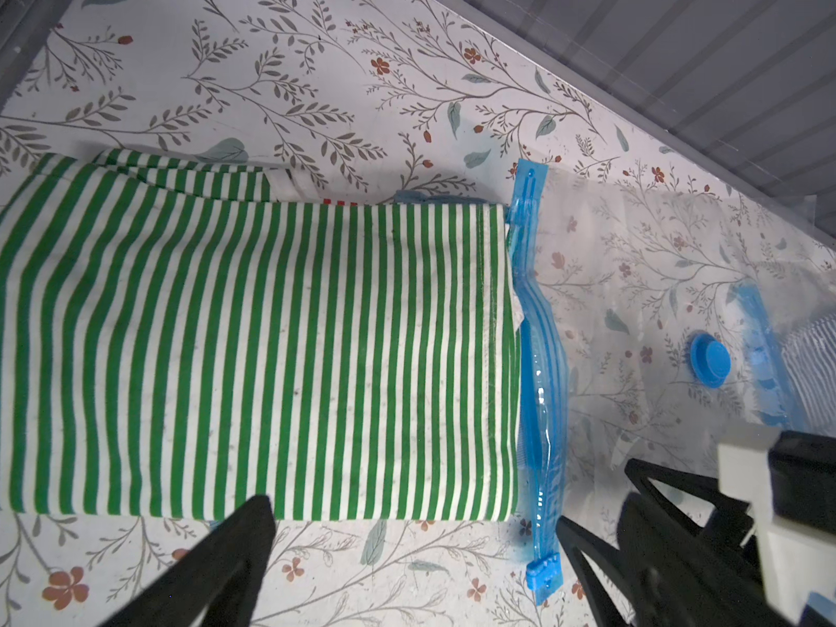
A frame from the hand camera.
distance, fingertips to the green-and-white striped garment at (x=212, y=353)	147 mm
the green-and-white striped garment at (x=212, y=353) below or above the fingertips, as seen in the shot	above
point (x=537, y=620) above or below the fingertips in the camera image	below
